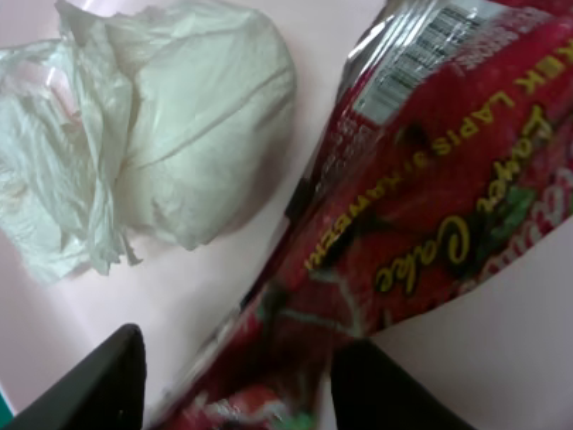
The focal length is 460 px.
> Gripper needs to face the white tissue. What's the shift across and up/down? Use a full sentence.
To point right at the white tissue, I need to shift 2.4 cm left and 3.5 cm up.
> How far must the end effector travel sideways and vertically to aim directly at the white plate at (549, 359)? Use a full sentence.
For the TCP to aim directly at the white plate, the required in-plane correction is 6.4 cm right and 0.1 cm down.
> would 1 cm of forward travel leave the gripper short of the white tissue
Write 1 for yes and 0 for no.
1
